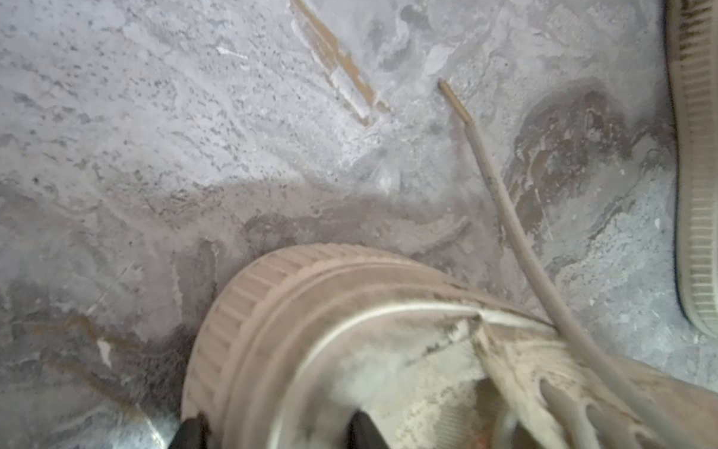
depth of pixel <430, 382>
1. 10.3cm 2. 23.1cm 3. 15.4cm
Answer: 1
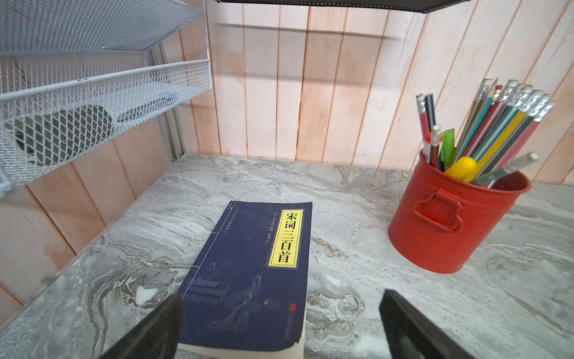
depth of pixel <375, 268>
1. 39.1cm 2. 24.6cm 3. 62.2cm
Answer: 2
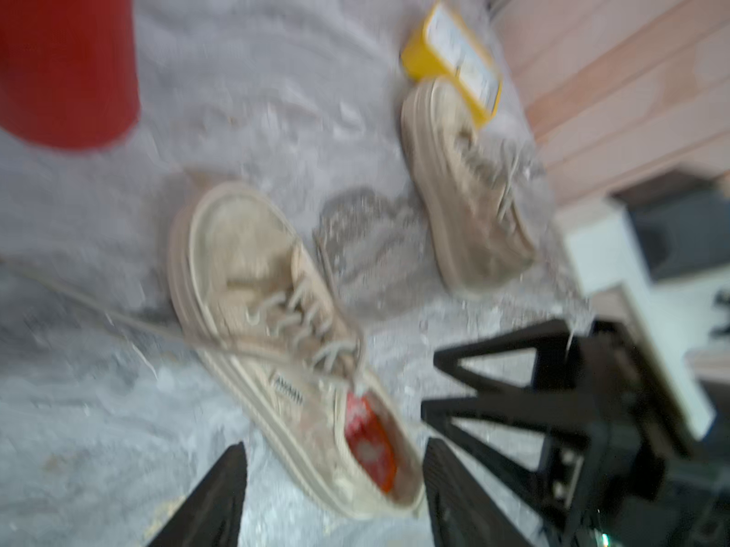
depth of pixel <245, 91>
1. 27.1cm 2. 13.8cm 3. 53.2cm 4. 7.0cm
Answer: 1
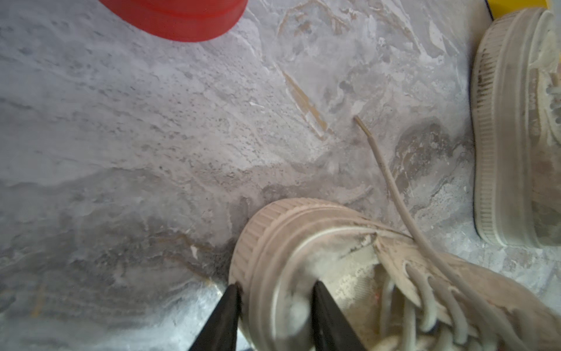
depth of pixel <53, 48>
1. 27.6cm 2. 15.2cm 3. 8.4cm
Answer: 3
